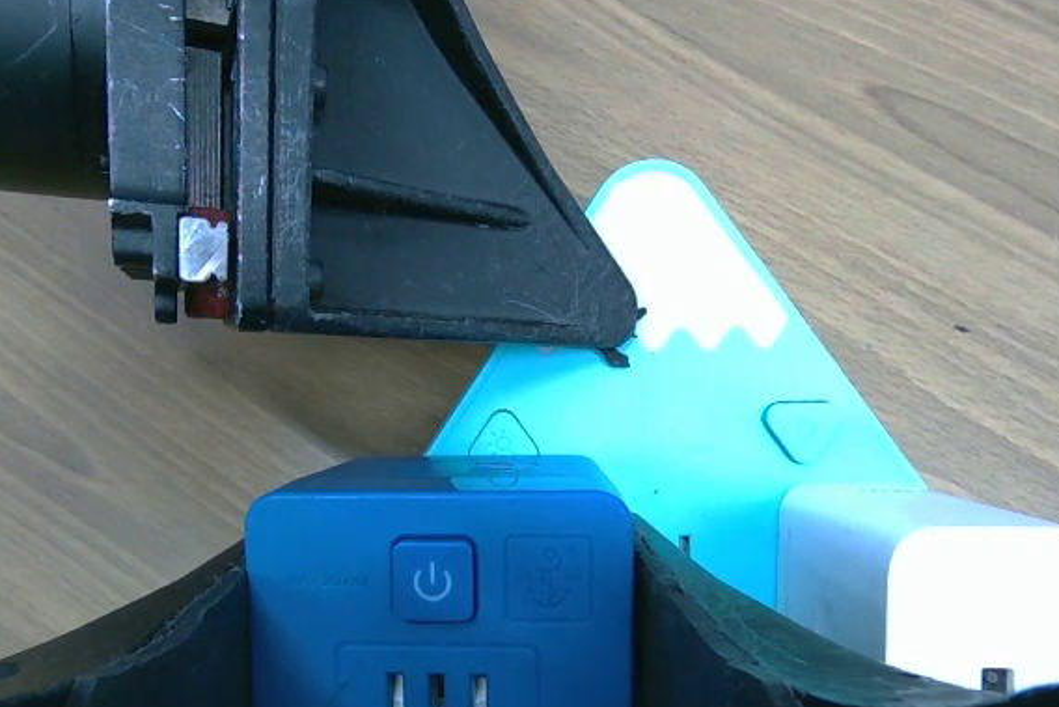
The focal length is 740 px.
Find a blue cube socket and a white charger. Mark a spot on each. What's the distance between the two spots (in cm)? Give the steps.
Blue cube socket: pixel (444, 599), depth ≈ 10.9 cm
White charger: pixel (942, 586), depth ≈ 12.2 cm
Gap in the image plane ≈ 8.3 cm
Depth gap = 12.2 - 10.9 = 1.3 cm
Straight-line distance = sqrt(gap in the image plane^2 + depth gap^2) = sqrt(8.3^2 + 1.3^2) = 8.4 cm
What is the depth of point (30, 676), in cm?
7.5
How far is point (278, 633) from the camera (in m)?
0.11
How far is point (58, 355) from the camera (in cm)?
21.3
